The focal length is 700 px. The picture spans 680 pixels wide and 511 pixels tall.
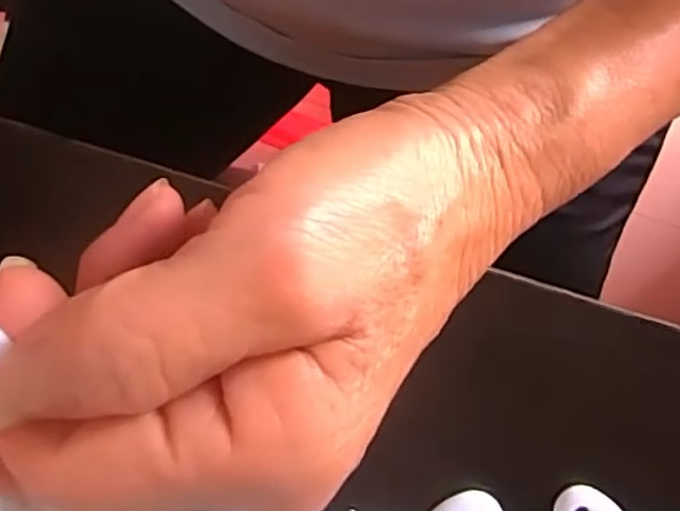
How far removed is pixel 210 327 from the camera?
11.7cm

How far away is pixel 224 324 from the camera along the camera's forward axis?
0.383 ft

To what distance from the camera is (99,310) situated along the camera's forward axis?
0.120 meters

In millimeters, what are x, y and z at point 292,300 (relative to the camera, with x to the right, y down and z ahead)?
(-7, 6, 117)

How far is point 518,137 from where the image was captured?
0.147 metres

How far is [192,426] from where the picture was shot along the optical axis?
12.8cm

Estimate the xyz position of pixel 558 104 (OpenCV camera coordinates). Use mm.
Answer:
(48, -34, 147)

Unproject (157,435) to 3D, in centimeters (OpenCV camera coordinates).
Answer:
(-3.1, 2.9, 12.9)

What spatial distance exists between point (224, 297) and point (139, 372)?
0.058 ft

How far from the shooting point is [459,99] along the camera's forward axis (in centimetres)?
15.0

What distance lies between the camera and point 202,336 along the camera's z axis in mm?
117

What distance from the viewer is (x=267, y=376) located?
12.5 centimetres

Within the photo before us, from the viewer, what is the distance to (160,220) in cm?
16.6

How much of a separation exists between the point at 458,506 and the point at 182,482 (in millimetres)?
92

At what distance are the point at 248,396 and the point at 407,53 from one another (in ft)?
0.728
